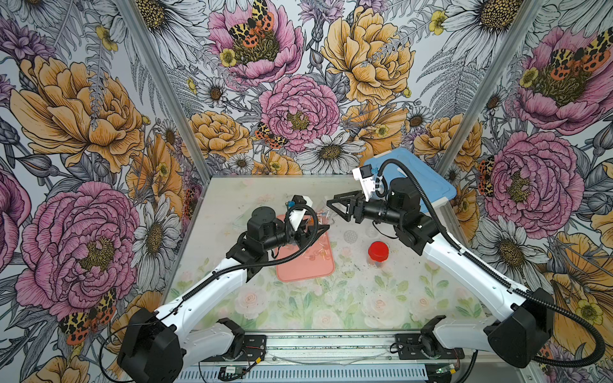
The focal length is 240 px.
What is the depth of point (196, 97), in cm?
95.7
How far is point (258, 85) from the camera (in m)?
0.932
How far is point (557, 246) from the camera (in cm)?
67.3
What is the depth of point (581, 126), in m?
0.609
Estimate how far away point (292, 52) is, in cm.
84.2
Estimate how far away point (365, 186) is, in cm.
62.6
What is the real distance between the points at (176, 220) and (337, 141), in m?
0.780
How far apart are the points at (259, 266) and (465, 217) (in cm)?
93.1
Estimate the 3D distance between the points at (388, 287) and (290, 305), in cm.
35.6
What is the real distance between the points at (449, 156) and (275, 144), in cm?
82.7
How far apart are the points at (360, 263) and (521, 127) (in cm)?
70.6
